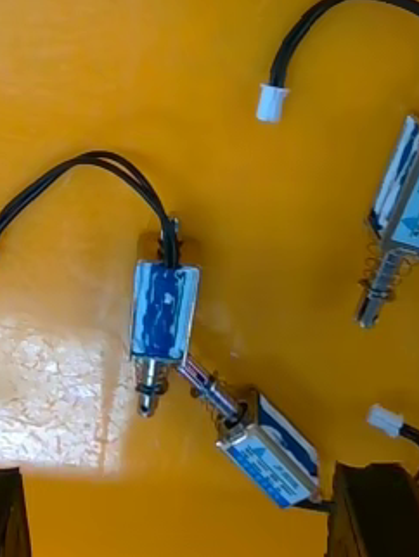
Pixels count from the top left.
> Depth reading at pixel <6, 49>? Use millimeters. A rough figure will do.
Depth: 149 mm.
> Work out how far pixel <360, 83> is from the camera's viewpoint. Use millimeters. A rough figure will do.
It's roughly 154 mm from the lens.
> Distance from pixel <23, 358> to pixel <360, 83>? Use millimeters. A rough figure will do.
About 115 mm.
